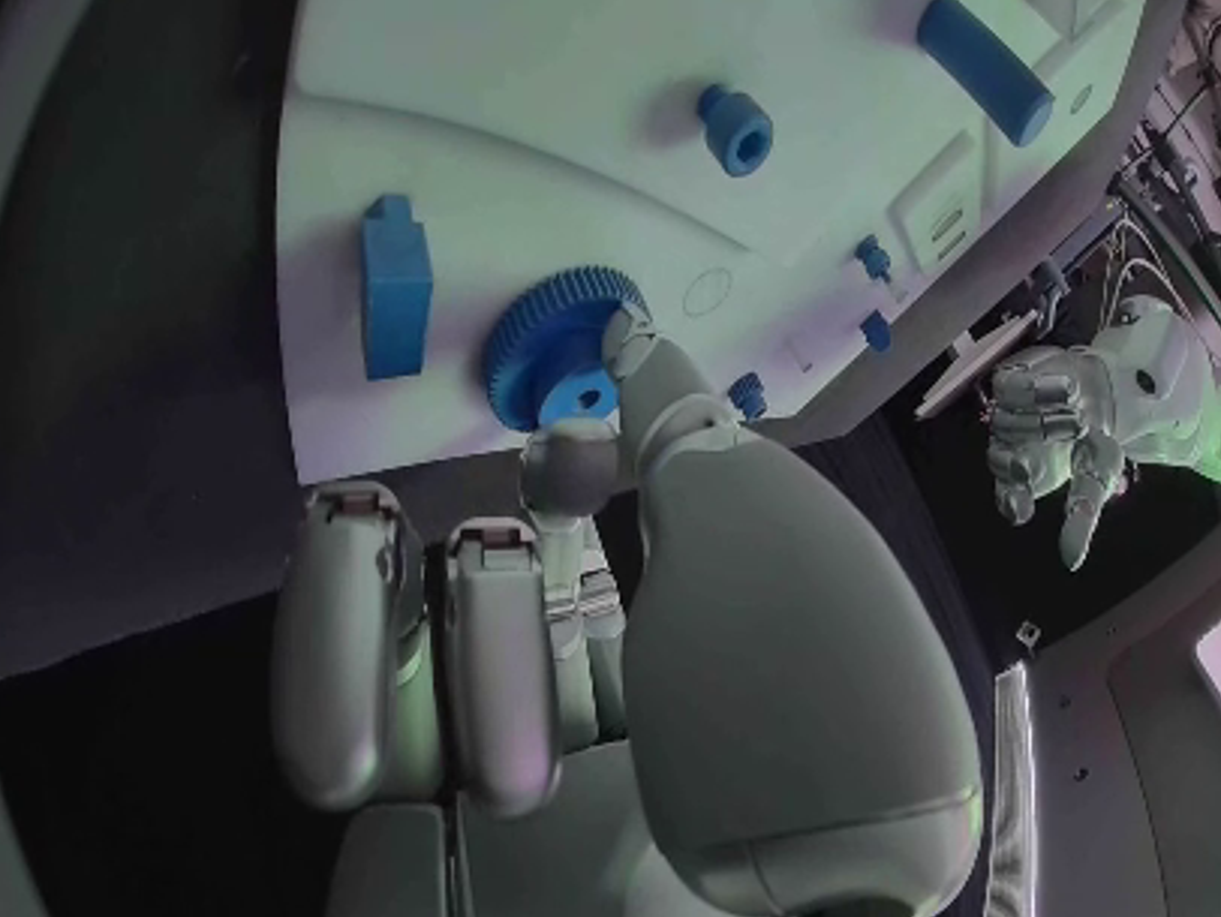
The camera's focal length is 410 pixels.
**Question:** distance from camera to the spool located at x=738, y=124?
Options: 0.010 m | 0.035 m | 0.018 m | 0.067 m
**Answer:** 0.067 m

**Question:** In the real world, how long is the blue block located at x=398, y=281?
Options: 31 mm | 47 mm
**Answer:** 31 mm

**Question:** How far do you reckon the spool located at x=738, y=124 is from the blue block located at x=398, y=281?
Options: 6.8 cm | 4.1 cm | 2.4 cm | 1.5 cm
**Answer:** 6.8 cm

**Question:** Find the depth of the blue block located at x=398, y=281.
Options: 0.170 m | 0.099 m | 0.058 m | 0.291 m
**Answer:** 0.058 m

